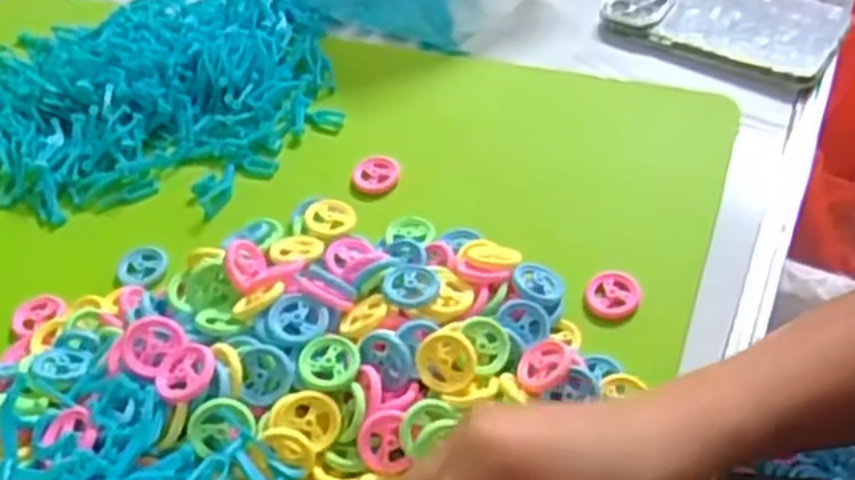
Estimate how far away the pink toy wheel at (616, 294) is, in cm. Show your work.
Edges: (583, 297), (642, 297)
Real size ≈ 3.3 cm
Apparent size = 642 - 583 = 59 px
Focal length ≈ 870 px
Depth = focal length · real size / apparent size = 870 · 3.3 / 59 = 48.7 cm
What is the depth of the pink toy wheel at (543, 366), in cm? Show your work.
Edges: (568, 344), (522, 391)
Real size ≈ 3.3 cm
Apparent size = √((568 - 522)² + (391 - 344)²) = 66 px
Depth = focal length · real size / apparent size = 870 · 3.3 / 66 = 43.5 cm
